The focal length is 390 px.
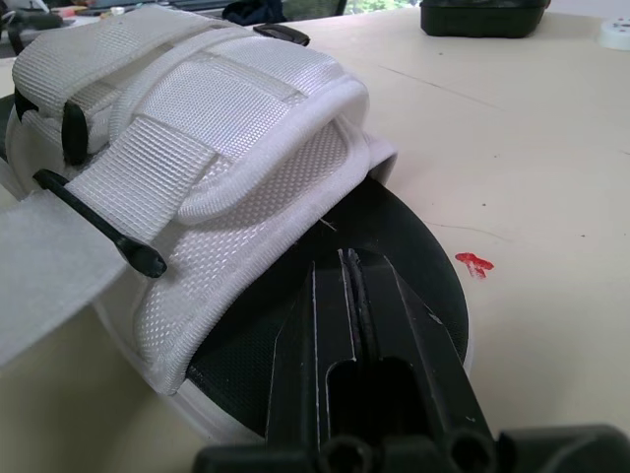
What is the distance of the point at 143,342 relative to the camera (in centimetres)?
8.8

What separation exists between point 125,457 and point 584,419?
4.32 inches

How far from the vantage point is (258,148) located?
0.289 ft

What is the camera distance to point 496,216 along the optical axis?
15.6cm

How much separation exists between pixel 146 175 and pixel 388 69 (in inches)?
11.63

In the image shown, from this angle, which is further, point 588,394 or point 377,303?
point 588,394

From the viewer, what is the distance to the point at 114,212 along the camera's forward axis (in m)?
0.095

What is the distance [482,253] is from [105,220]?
0.122m

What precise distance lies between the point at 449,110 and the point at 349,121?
16.8cm

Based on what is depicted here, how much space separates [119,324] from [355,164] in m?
0.072

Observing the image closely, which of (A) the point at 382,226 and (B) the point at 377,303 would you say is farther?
(A) the point at 382,226

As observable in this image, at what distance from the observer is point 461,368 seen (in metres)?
0.061

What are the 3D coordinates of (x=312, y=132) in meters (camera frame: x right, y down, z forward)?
(0.000, -0.025, 0.094)

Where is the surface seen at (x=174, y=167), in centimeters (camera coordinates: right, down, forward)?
(-3.2, -1.6, 8.7)

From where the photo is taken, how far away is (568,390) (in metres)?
0.097

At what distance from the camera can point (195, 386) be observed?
8.5 centimetres

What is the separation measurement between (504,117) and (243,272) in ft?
0.708

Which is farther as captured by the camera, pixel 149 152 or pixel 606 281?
pixel 606 281

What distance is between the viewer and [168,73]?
101 millimetres

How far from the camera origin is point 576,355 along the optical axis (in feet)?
0.344

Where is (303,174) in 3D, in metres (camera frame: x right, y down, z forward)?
(-0.003, -0.016, 0.098)
